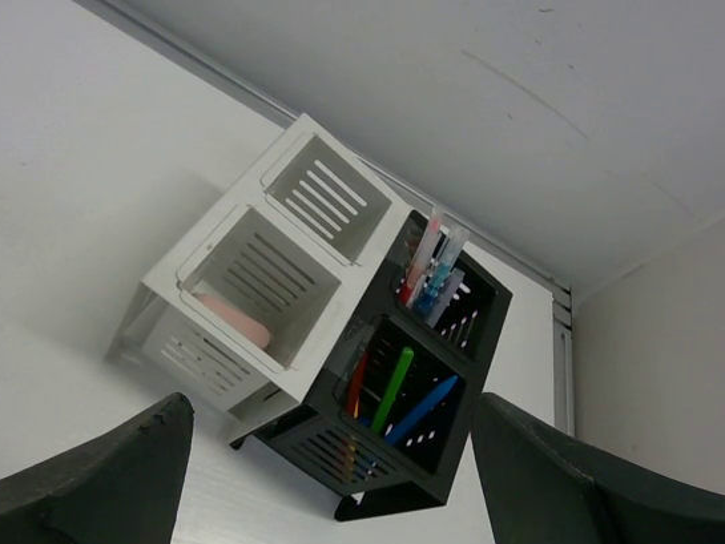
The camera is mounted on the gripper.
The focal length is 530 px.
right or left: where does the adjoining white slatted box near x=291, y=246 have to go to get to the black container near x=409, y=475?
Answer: Right.
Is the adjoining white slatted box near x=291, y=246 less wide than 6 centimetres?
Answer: Nope.
